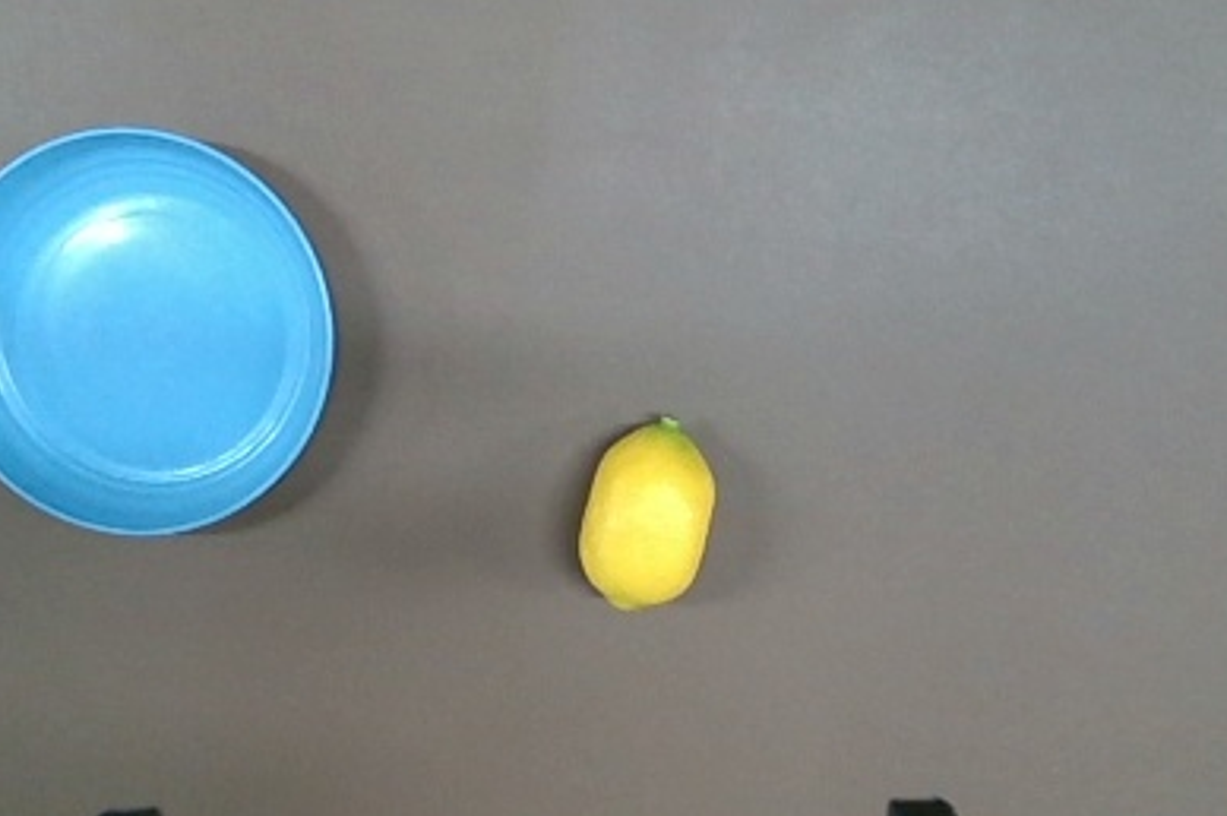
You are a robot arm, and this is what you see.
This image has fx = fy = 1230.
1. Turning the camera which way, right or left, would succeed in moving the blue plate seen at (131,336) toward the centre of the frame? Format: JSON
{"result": "left"}
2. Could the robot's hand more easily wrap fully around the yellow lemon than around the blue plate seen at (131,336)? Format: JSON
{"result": "yes"}
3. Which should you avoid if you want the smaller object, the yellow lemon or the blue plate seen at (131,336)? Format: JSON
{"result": "the blue plate"}
